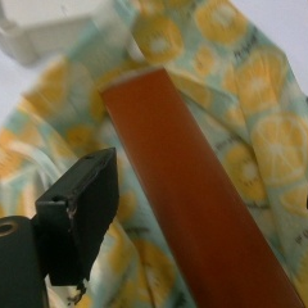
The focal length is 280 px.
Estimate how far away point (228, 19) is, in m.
0.211
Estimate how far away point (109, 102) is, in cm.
18.2
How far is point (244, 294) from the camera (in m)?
0.140
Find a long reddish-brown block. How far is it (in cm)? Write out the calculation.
Position in the image: (190, 193)
Edge pixels: (160, 223), (230, 182)
Size in pixels = √((230 − 160)² + (223 − 182)²) = 81 px
Real size ≈ 4.6 cm
Distance from the camera = focal length × real size / size in pixels = 280 × 4.6 / 81 = 15.9 cm
